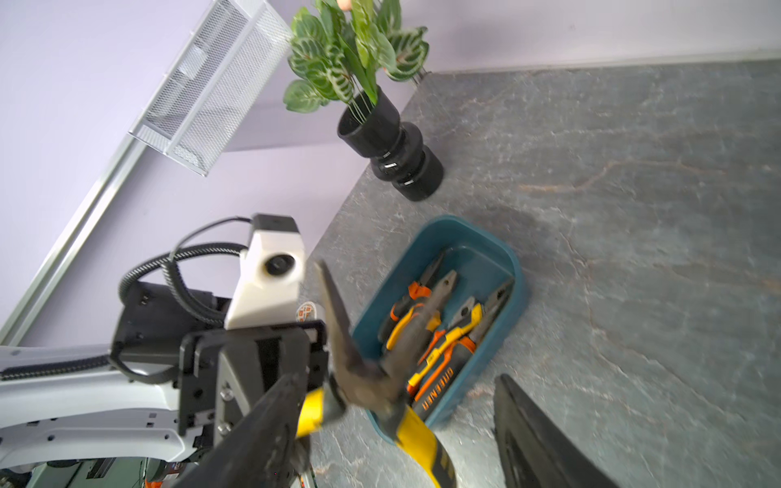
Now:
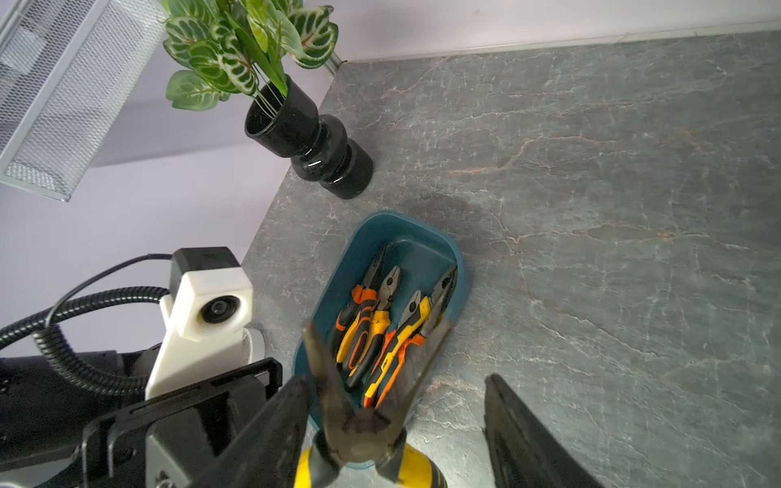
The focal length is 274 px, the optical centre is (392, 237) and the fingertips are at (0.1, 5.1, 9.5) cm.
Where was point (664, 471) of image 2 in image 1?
out of view
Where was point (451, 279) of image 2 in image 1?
[507, 292]
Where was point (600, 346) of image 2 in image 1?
[669, 393]
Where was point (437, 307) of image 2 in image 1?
[489, 316]
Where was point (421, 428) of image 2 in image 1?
[457, 428]
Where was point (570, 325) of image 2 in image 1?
[636, 363]
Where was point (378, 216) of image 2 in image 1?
[442, 220]
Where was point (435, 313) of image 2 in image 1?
[486, 321]
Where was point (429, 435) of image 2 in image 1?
[464, 437]
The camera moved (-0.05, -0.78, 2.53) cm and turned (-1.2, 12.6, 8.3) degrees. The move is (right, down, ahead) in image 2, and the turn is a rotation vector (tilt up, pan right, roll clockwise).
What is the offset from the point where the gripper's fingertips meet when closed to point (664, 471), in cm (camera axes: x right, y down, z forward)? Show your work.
In image 1: out of view, so can't triangulate
Depth ≈ 20.7 cm
Right of the camera ≈ 20.6 cm
Down from the camera ≈ 16.6 cm
From the fingertips = (right, down, depth) - fingertips = (20.6, 16.6, 20.7) - (0.1, 5.1, 9.5) = (20.5, 11.5, 11.2) cm
Between the fingers? no
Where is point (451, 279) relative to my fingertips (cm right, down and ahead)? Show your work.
In image 1: (507, 292)
Lens distortion: small
With the camera's turn undone = (507, 292) rotated by (1.2, -12.6, -8.3) degrees = (447, 271)
Disparity in y = 271 - 279 = -8 px, too small to triangulate
Depth ≈ 31.7 cm
Right of the camera ≈ 6.9 cm
Down from the camera ≈ 4.6 cm
From the fingertips = (right, down, depth) - fingertips = (6.9, 4.6, 31.7) - (0.1, 5.1, 9.5) = (6.8, -0.5, 22.2) cm
Between the fingers? no
